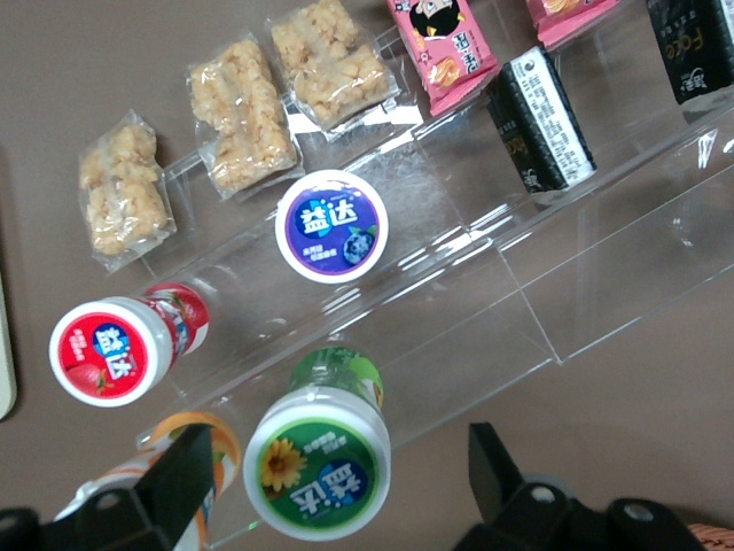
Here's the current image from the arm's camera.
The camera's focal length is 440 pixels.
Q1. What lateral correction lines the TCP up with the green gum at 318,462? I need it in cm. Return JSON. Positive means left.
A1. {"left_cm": 1.0}

